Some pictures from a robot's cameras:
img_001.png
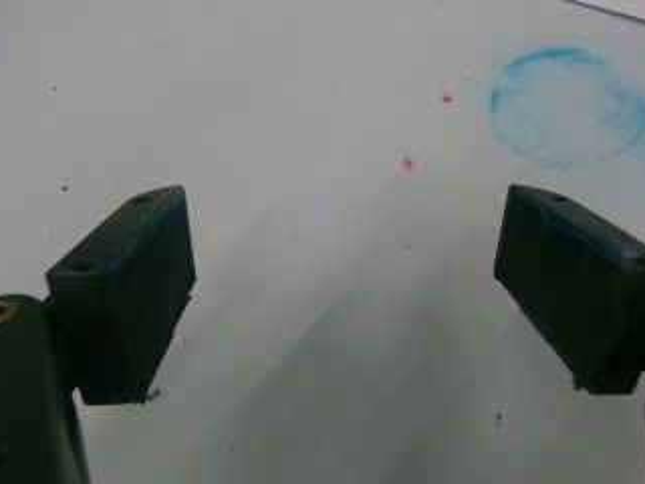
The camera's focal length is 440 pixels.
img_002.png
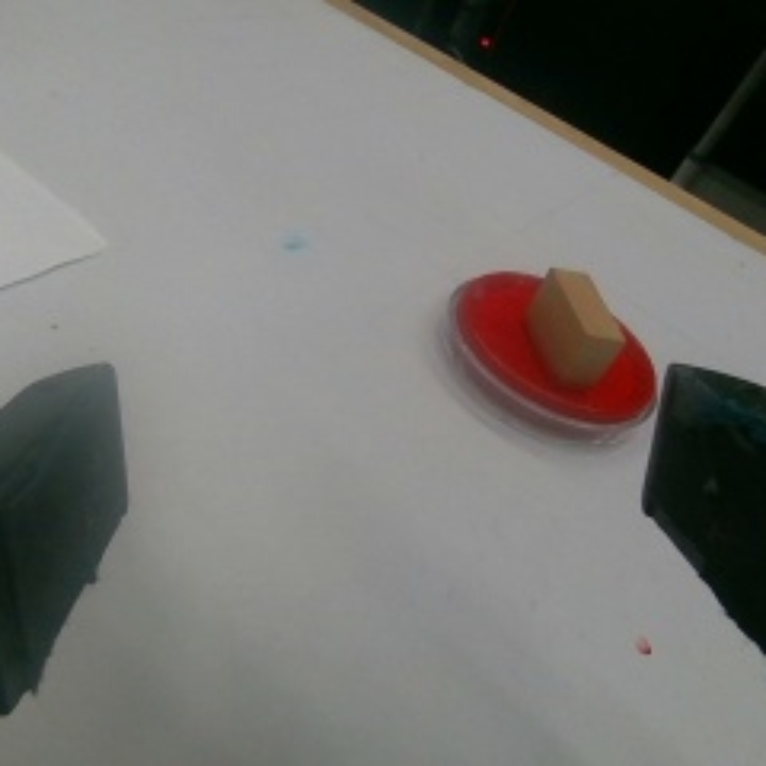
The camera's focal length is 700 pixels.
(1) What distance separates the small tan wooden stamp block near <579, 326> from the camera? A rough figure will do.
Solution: approximately 22 cm
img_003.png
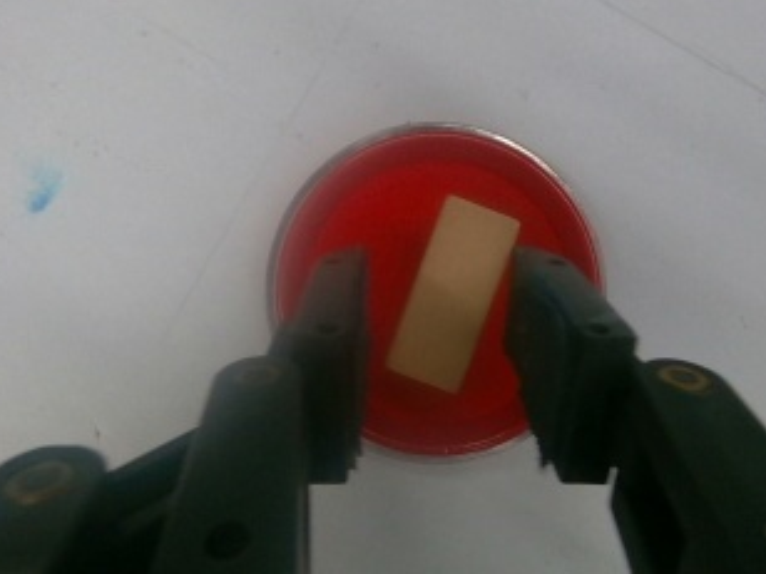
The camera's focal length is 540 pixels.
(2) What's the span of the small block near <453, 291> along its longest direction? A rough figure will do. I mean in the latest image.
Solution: approximately 3 cm
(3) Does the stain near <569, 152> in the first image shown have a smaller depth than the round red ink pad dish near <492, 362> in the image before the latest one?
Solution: yes
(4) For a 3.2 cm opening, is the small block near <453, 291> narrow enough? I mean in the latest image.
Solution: yes
